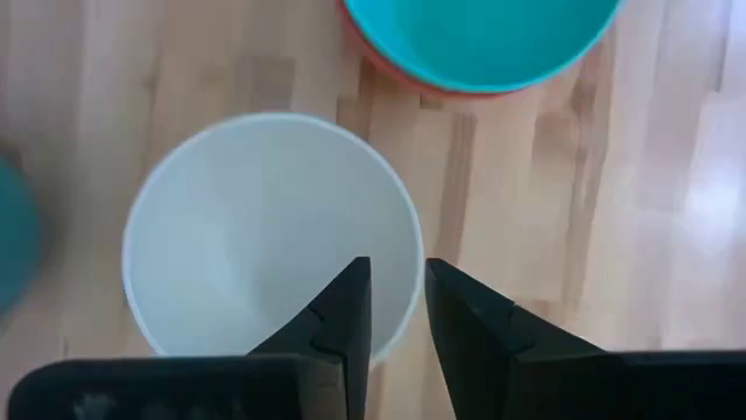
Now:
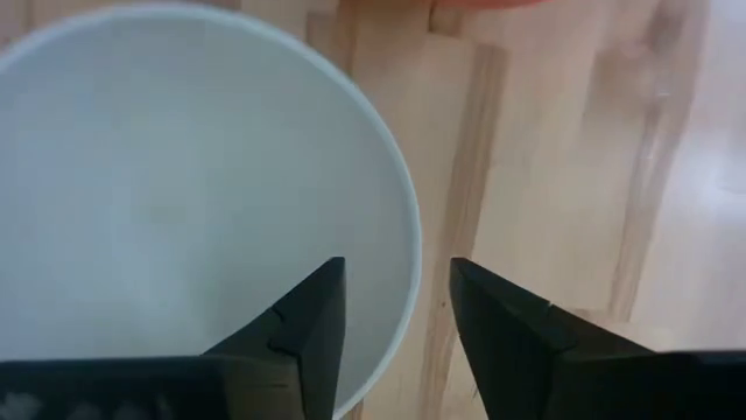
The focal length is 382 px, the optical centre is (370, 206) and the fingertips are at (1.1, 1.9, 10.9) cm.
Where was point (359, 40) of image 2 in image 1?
[373, 115]
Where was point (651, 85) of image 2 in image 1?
[577, 138]
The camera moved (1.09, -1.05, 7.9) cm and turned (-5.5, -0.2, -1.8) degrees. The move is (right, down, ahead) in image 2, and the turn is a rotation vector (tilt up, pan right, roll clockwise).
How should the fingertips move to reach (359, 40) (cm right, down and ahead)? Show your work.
Match in image 1: (373, 115)
Lens distortion: small
Corrected for the turn = (373, 115) rotated by (5.5, 0.2, 1.8) degrees = (378, 75)
Parallax in y = 75 - 40 = 35 px
Pixels from centre = 75 - 206 = -131 px
Depth = (focal length * move down - pixels from centre * move ahead) / parallax = (382 * (-1.05) - (-131) * 7.9) / 35 = (-401.1 - (-1034.9)) / 35 = 633.8 / 35 = 18.1 cm
Right of the camera = (x - centre x) * depth / focal length = (359 - 370) * 18.1 / 382 = -0.5 cm
Down from the camera = (y - centre y) * depth / focal length = (40 - 206) * 18.1 / 382 = -7.9 cm
Offset = (right, down, depth) - fingertips = (-0.5, -7.9, 18.1) - (1.1, 1.9, 10.9) = (-1.6, -9.8, 7.2) cm
Is that point where the fingertips would close? no
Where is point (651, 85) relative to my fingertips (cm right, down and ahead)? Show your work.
Match in image 1: (577, 138)
Lens distortion: small
Corrected for the turn = (577, 138) rotated by (5.5, 0.2, 1.8) degrees = (586, 106)
Parallax in x = 586 - 651 = -65 px
Pixels from centre = 586 - 370 = 216 px
Depth = (focal length * move right - pixels from centre * move ahead) / parallax = (382 * 1.09 - 216 * 7.9) / (-65) = (416.38 - 1706.4) / (-65) = -1290.02 / (-65) = 19.8 cm
Right of the camera ~ 14.8 cm
Down from the camera ~ -6.4 cm
Offset = (right, down, depth) - fingertips = (14.8, -6.4, 19.8) - (1.1, 1.9, 10.9) = (13.7, -8.3, 8.9) cm
Is that point where the fingertips would close? no
